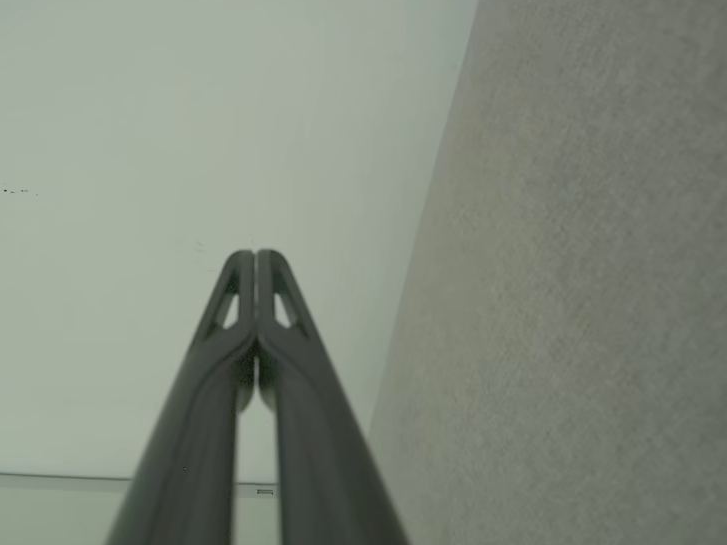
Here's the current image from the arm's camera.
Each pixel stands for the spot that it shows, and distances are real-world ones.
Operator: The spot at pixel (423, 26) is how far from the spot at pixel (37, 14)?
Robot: 364 mm.
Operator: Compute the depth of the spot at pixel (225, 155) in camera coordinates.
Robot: 490 mm.
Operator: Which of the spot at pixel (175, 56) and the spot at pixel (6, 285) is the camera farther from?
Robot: The spot at pixel (6, 285).
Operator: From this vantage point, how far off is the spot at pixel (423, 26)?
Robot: 483 mm.
